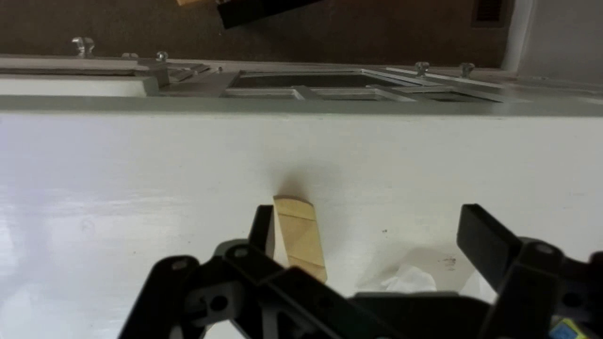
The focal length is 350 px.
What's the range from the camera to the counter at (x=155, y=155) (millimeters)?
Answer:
208 millimeters
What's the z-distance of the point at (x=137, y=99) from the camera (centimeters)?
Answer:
22.2 centimeters
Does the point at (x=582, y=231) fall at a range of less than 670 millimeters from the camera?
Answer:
yep
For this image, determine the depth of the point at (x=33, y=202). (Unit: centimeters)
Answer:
20.9 centimeters
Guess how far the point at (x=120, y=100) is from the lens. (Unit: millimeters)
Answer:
217 millimeters
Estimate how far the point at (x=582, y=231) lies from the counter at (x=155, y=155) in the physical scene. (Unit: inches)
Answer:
12.5 inches
